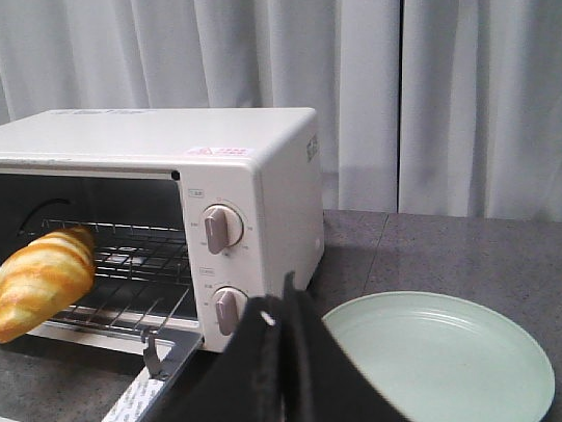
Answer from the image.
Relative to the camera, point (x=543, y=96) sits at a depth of 66 centimeters.
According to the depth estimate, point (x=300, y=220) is 50 centimeters from the camera.
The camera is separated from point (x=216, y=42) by 75 centimeters.
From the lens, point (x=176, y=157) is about 40 centimeters away.
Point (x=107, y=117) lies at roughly 56 centimeters from the camera.
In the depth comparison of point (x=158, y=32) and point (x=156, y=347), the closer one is point (x=156, y=347).
